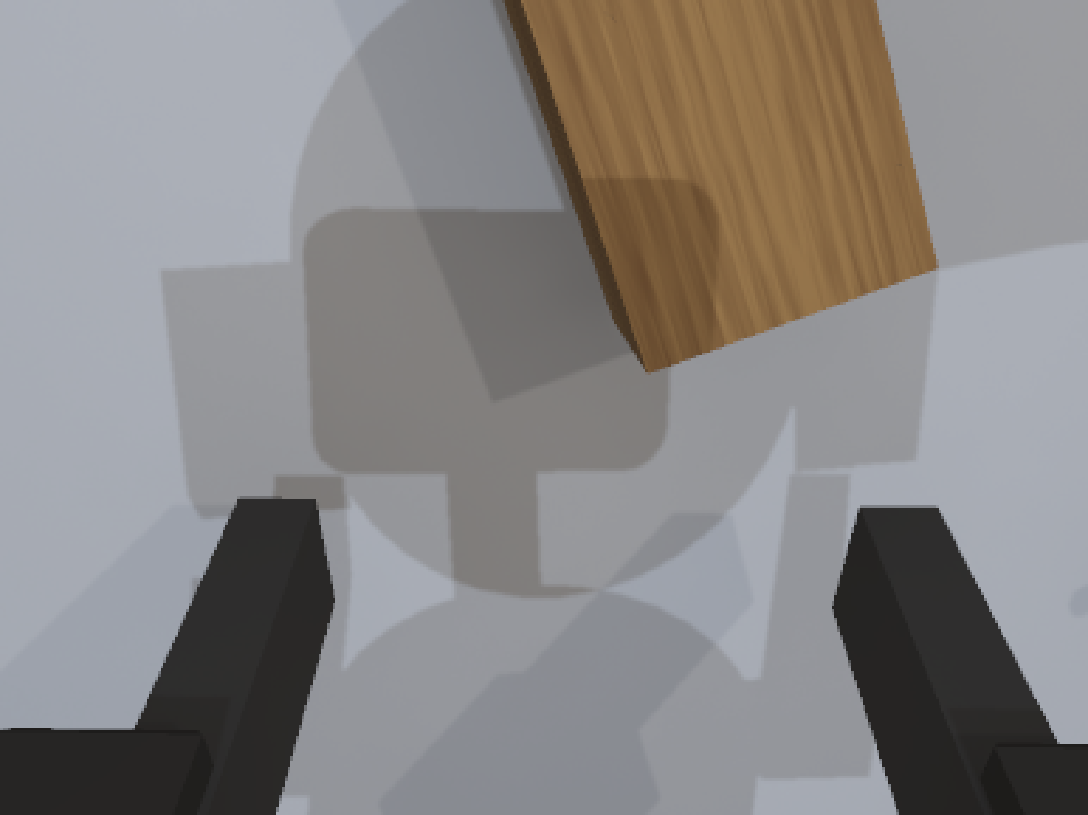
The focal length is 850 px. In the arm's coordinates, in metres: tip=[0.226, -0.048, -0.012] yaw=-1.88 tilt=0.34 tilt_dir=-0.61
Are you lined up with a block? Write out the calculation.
Block: at (694, 35)
Going straight down, the gripper lands at: (568, 486)
Gap right in the image ≈ 0.011 m
Gap up in the image ≈ 0.073 m
Image right, in the arm's axes = (cos(yaw), sin(yaw)) = (cos(-1.88), sin(-1.88)) = (-0.304, -0.953)
Image up, in the arm's axes = (-sin(yaw), cos(yaw)) = (0.953, -0.304)
Move = gap right * image right + gap up * image up = 0.011 * (-0.304, -0.953) + 0.073 * (0.953, -0.304) = (0.066, -0.033) m
Goal = tip + move = (0.226, -0.048) + (0.066, -0.033) = (0.292, -0.081) m
Distance to move = sqrt(0.066^2 + (-0.033)^2) = 0.074 m
Lined up (within 0.02 m)? 0.074 >= 0.02, so no
